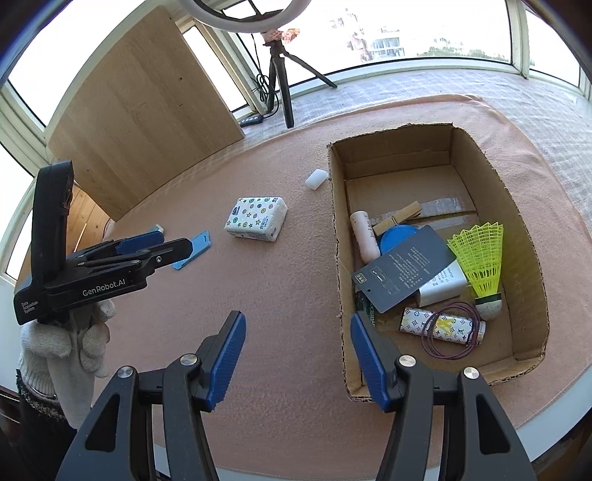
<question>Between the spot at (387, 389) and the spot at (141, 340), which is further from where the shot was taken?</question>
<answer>spot at (141, 340)</answer>
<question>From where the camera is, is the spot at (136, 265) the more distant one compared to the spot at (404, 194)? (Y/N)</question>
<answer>N</answer>
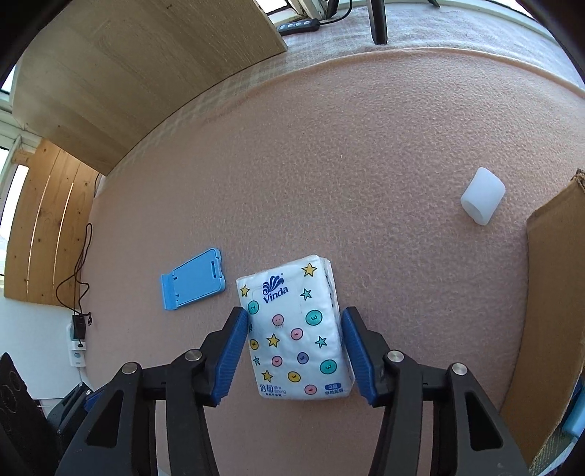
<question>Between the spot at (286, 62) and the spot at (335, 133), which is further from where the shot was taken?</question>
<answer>spot at (286, 62)</answer>
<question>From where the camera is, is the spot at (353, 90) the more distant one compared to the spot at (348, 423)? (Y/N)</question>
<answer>Y</answer>
